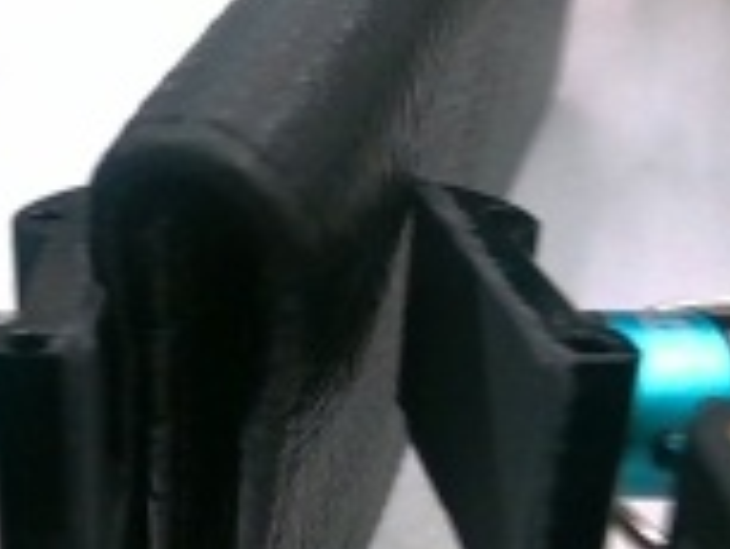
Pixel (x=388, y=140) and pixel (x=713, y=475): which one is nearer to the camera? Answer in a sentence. Between pixel (x=388, y=140) and pixel (x=713, y=475), the lens is nearest to pixel (x=713, y=475).
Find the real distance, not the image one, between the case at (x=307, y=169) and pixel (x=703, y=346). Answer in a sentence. The straight-line distance between the case at (x=307, y=169) and pixel (x=703, y=346) is 3.5 cm.
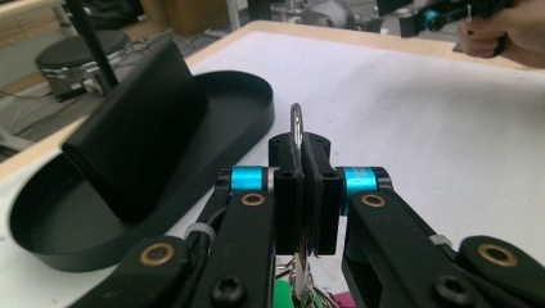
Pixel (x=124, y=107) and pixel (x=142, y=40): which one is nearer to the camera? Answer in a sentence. Between pixel (x=124, y=107) and pixel (x=142, y=40), the lens is nearest to pixel (x=124, y=107).
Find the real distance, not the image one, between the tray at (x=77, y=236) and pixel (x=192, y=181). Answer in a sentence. The straight-line distance between the tray at (x=77, y=236) and pixel (x=192, y=181) is 11.4 cm.
